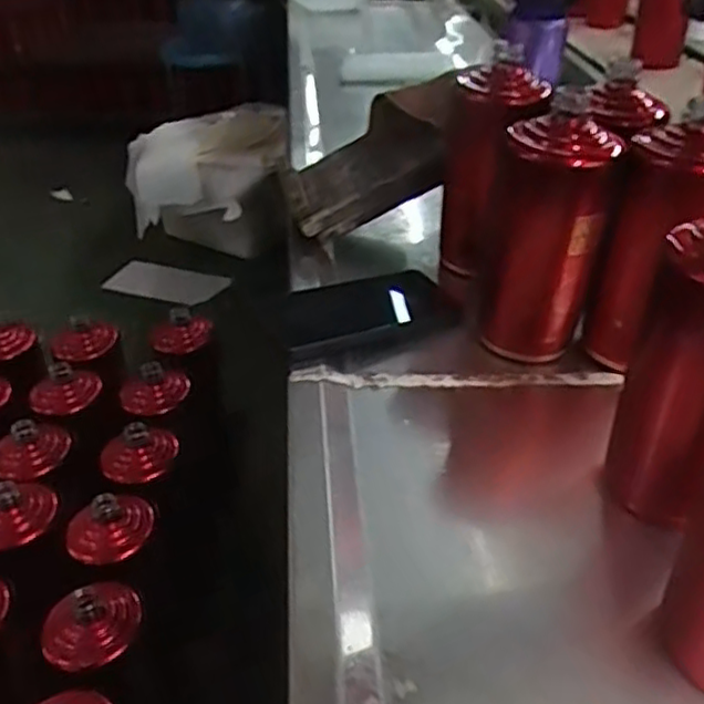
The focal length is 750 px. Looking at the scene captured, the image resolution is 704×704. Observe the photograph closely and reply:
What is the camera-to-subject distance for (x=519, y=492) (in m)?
0.618

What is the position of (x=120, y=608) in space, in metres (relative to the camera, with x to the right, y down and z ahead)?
(-0.197, 0.217, 0.632)

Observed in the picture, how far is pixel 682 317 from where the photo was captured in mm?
399

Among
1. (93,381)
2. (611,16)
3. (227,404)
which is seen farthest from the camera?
(611,16)

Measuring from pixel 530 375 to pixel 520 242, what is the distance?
0.336 feet

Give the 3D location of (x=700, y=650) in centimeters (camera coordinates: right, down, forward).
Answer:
(17.1, 14.6, 36.5)

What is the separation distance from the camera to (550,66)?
84.4 cm

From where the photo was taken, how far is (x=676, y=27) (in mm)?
1223

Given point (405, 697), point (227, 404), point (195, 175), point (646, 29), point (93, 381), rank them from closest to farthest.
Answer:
1. point (405, 697)
2. point (93, 381)
3. point (227, 404)
4. point (646, 29)
5. point (195, 175)

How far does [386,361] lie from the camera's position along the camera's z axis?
0.601m

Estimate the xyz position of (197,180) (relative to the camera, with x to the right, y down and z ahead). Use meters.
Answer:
(-0.396, -0.438, 1.911)

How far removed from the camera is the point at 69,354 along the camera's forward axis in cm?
92.6

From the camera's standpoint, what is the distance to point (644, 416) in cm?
44.3

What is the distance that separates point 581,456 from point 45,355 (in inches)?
25.28

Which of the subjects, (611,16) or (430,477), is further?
(611,16)

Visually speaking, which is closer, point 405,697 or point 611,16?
point 405,697

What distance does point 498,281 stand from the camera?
0.610 m

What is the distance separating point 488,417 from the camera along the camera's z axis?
0.584 m

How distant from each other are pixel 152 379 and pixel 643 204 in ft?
1.809

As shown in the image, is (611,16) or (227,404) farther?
(611,16)

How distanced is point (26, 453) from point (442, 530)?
1.446ft

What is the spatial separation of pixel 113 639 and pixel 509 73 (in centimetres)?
56.5

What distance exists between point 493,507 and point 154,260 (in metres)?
1.615
